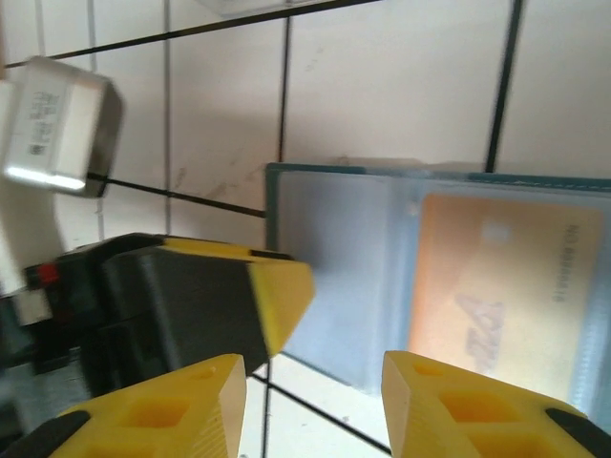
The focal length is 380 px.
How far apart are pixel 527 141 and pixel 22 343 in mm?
167

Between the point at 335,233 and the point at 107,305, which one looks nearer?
the point at 107,305

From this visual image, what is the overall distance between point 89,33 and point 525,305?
0.348 metres

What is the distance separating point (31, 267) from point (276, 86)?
132 mm

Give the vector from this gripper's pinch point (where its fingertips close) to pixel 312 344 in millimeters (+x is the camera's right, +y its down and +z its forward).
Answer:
(2, 20, 89)

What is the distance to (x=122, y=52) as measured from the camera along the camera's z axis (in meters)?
0.269

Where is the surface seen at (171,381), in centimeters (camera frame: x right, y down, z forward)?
(-2.7, 2.9, 7.4)

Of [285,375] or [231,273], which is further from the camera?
[285,375]

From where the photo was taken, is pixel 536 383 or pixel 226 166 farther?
pixel 226 166

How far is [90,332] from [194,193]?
0.137 m

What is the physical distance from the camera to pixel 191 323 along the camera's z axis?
123 millimetres

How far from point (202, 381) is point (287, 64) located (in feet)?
0.512

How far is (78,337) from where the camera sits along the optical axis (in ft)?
0.372

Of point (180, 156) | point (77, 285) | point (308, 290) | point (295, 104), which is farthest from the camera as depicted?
point (180, 156)

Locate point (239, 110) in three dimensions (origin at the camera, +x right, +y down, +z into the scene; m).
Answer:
(-0.036, -0.068, 0.207)

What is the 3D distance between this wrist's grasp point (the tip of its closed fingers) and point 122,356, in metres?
0.065

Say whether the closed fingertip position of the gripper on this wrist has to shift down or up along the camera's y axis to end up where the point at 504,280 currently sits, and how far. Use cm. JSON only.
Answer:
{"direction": "up", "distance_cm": 1.8}

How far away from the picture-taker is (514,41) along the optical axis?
0.413ft

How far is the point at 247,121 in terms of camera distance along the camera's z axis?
0.670ft

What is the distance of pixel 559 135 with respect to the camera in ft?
0.399

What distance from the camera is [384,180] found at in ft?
0.485

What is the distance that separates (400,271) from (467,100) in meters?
0.068

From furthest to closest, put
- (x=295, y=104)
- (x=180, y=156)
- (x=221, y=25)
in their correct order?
(x=180, y=156) → (x=221, y=25) → (x=295, y=104)

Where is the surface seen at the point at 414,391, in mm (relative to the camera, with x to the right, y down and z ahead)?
(20, 29, 69)

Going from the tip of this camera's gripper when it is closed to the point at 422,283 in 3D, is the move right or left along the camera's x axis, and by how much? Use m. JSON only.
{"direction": "right", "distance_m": 0.043}

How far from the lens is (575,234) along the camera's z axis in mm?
115

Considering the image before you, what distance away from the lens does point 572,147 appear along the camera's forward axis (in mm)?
120
